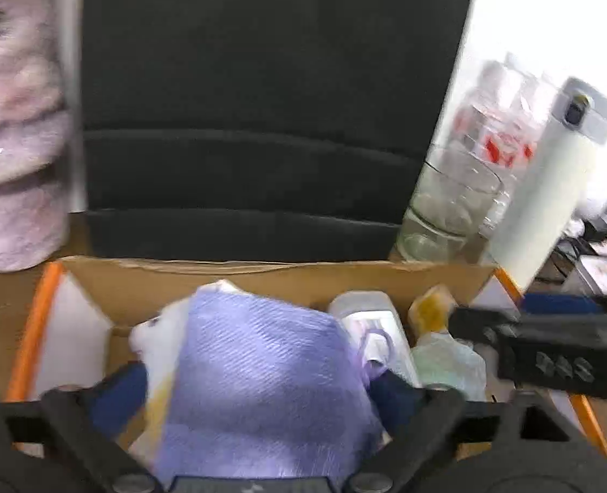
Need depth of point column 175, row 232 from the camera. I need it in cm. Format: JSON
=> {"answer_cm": 29.7}
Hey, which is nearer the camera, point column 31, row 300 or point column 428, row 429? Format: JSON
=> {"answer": "point column 428, row 429"}
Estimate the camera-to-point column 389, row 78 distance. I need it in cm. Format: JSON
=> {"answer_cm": 25.2}
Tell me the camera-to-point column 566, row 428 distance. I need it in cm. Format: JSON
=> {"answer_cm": 7.2}
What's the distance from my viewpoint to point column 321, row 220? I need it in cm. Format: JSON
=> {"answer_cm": 31.6}
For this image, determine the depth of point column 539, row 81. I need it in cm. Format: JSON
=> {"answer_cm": 37.4}
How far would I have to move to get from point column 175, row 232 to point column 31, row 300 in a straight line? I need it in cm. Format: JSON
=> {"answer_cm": 13.0}
